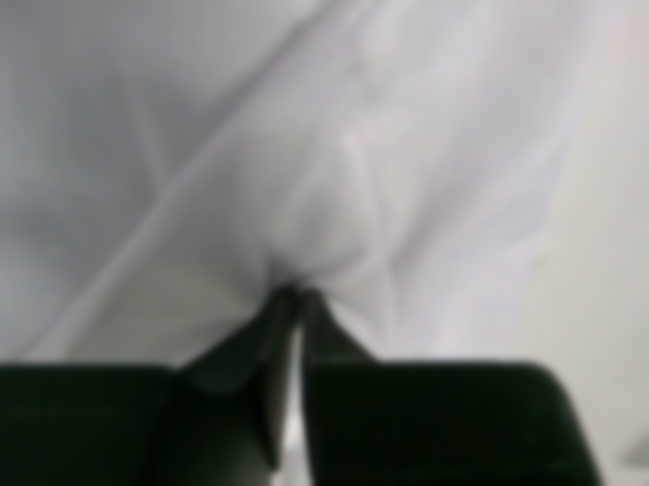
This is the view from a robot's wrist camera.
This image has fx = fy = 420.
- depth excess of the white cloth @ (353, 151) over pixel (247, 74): 2.5 centimeters
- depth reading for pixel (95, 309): 12.8 centimeters
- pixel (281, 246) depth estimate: 13.7 centimeters
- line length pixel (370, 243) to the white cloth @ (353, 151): 3.5 centimeters
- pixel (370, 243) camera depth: 14.9 centimeters
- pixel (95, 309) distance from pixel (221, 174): 6.0 centimeters
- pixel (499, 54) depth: 12.3 centimeters
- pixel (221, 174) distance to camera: 11.8 centimeters
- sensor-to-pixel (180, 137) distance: 10.7 centimeters
